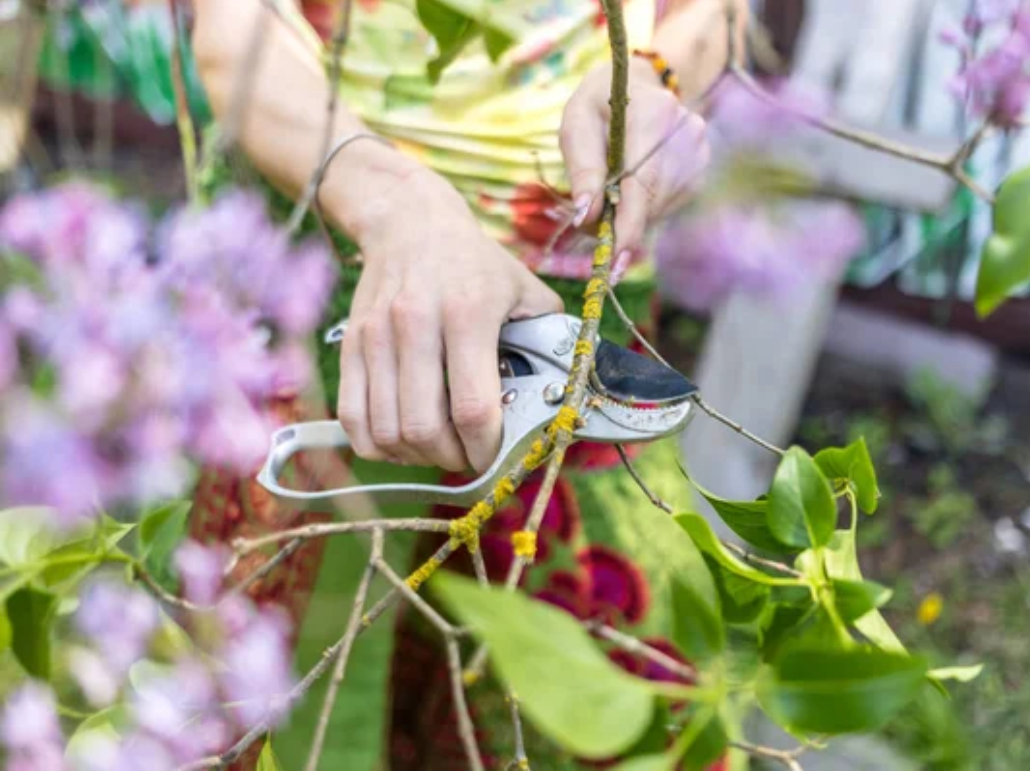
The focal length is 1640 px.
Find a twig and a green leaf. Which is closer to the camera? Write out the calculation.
Twig: pixel (339, 530), depth ≈ 62.8 cm
Green leaf: pixel (553, 669), depth ≈ 48.8 cm
Comparison: 48.8 < 62.8
Closer: green leaf
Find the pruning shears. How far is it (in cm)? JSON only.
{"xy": [524, 414], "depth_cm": 78.5}
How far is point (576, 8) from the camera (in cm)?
98.5
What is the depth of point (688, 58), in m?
0.970
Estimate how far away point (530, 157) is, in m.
0.971
